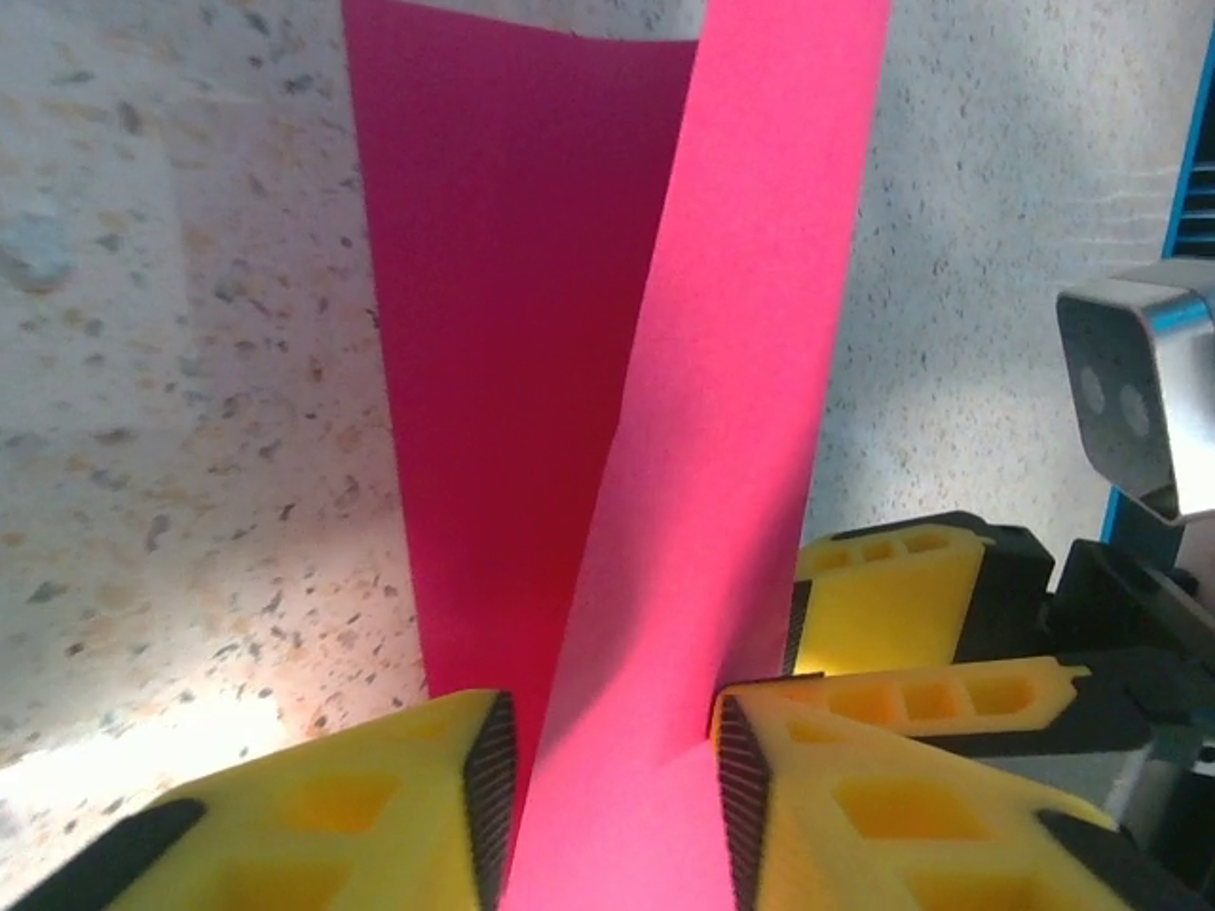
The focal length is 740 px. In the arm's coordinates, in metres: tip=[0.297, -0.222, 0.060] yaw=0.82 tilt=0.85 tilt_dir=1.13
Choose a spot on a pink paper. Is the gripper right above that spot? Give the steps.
Pink paper: at (680, 602)
Going straight down, the gripper lands at: (401, 604)
Gap right in the image ≈ 0.036 m
Gap up in the image ≈ -0.002 m
Image right, in the arm's axes = (cos(yaw), sin(yaw)) = (cos(0.82), sin(0.82)) = (0.682, 0.731)
Image up, in the arm's axes = (-sin(yaw), cos(yaw)) = (-0.731, 0.682)
Move = gap right × image right + gap up × image up = 0.036 × (0.682, 0.731) + (-0.002) × (-0.731, 0.682) = (0.026, 0.025) m
Goal = tip + move = (0.297, -0.222) + (0.026, 0.025) = (0.323, -0.197) m
Distance to move = √(0.026² + 0.025²) = 0.036 m
Lined up (within 0.02 m)? 0.036 ≥ 0.02, so no
